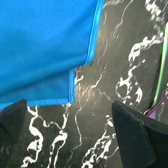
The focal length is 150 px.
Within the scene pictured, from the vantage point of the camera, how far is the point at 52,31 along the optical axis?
20.4 centimetres

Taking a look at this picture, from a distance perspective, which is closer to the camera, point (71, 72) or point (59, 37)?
point (59, 37)

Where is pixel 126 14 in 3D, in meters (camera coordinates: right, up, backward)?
(0.061, 0.102, -0.226)

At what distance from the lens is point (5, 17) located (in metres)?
0.19

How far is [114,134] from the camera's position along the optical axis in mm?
277

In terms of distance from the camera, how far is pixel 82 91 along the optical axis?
24.1 cm

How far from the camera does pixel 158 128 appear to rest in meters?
0.08

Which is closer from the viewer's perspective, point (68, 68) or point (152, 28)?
point (68, 68)

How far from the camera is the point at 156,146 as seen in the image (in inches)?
2.72

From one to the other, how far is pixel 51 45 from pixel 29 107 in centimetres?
10.0

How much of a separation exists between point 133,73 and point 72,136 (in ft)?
0.48

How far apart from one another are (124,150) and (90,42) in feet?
0.46

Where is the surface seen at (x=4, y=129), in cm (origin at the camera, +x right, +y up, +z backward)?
(-5.3, -3.1, -9.8)

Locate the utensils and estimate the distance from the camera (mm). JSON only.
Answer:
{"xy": [163, 63], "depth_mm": 258}

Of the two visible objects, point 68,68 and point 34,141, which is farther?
point 34,141

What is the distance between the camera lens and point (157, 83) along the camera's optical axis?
269 millimetres

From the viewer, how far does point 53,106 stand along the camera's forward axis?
0.24 m

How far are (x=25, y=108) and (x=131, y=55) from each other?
0.18 metres
